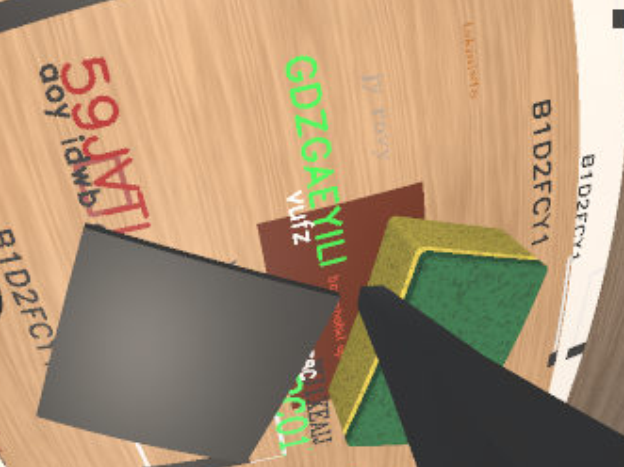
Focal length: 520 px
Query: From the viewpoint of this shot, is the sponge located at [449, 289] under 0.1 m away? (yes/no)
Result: no
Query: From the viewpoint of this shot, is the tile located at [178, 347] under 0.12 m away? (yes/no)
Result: no
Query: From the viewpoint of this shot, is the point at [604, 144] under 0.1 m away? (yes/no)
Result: no
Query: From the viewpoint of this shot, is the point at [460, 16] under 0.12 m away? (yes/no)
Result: no
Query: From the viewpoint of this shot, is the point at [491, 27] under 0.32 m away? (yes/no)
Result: yes
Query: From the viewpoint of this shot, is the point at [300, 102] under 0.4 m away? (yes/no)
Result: yes
